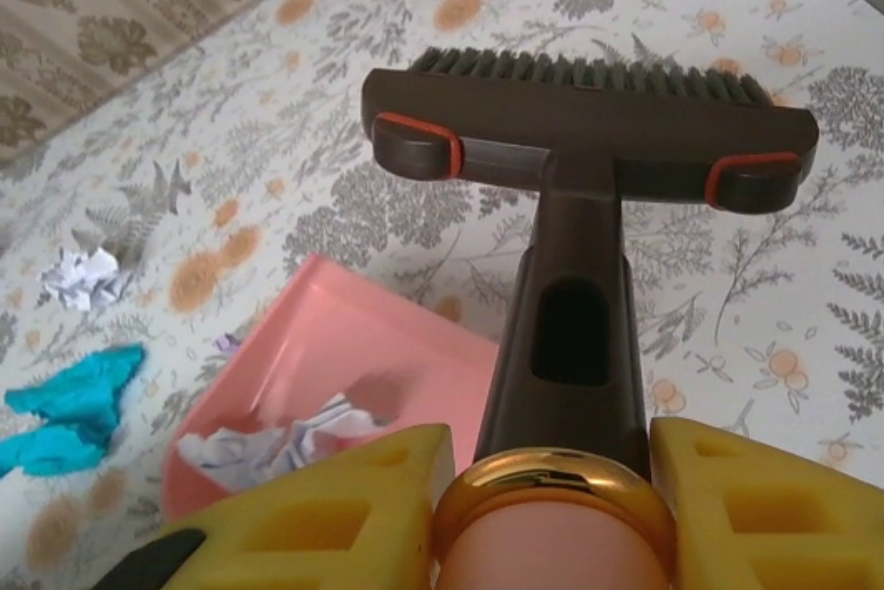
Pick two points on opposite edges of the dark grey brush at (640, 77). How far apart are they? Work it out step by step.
Physical span ≈ 12.4 cm
Endpoints: (422, 57), (764, 89)
Apparent span = √((764 - 422)² + (89 - 57)²) = 343 px
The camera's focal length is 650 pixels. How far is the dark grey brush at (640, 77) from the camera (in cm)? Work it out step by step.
Distance from the camera = focal length · physical span / apparent span = 650 · 12.4 / 343 = 23.5 cm
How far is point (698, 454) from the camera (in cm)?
8.0
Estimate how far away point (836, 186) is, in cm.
33.6
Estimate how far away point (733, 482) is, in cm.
7.2
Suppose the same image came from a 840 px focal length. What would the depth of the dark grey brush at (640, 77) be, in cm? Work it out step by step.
Distance from the camera = focal length · physical span / apparent span = 840 · 12.4 / 343 = 30.4 cm
